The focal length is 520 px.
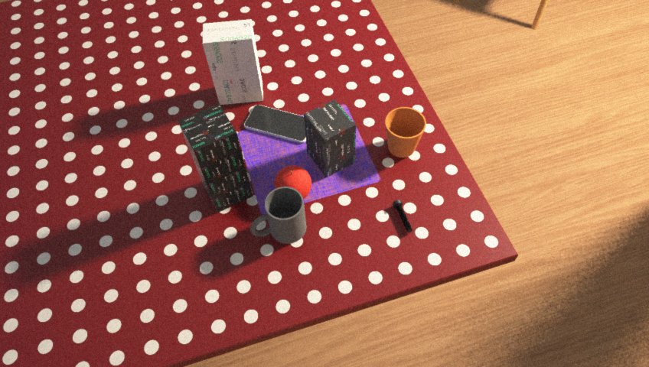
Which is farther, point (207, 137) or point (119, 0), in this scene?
point (119, 0)

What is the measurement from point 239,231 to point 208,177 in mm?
136

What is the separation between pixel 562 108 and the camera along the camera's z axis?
2104mm

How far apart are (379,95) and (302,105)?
0.176 m

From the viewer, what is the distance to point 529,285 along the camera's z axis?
66.73 inches

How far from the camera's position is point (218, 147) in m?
0.890

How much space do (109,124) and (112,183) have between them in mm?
166

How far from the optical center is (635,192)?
6.163 feet

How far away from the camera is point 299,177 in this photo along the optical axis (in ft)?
3.280

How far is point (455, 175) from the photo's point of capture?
1.071m

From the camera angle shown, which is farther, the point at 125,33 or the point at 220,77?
the point at 125,33

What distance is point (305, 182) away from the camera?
1004mm

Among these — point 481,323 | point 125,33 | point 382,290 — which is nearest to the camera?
point 382,290

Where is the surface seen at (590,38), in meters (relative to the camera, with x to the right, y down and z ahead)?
(1.178, -0.642, 2.321)

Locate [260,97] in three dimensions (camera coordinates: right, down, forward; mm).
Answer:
(-145, -195, 1186)

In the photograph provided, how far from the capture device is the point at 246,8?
4.526ft

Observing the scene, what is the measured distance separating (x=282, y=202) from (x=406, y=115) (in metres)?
0.318
